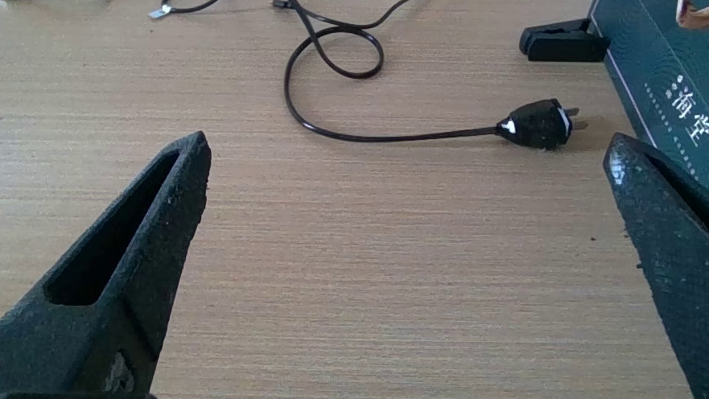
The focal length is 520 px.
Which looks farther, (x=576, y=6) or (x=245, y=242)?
(x=576, y=6)

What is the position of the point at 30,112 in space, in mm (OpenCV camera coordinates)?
(-219, -59, 350)

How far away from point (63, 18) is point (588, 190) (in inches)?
16.64

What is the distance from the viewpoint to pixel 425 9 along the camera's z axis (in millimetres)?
427

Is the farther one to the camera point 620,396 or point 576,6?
point 576,6

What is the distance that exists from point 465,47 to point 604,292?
0.692ft

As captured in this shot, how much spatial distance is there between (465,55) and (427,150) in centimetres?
10.4

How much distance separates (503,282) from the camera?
26.3cm

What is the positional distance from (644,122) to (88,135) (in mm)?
354

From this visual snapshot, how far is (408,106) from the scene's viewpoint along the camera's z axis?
347 mm

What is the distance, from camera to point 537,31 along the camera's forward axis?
36.8 cm

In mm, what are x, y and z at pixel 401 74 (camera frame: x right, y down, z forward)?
(33, -91, 369)

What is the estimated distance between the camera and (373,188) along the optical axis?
0.302 meters

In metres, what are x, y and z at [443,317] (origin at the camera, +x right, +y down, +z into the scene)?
(0.042, 0.056, 0.252)

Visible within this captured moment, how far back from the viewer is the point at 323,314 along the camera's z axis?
0.255 metres

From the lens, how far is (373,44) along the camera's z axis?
39.7 cm

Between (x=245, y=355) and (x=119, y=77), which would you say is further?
(x=119, y=77)

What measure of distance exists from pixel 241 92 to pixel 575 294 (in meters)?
0.246

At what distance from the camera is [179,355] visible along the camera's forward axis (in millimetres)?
243

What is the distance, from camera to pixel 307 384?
0.769ft

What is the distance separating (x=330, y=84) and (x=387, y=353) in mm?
198
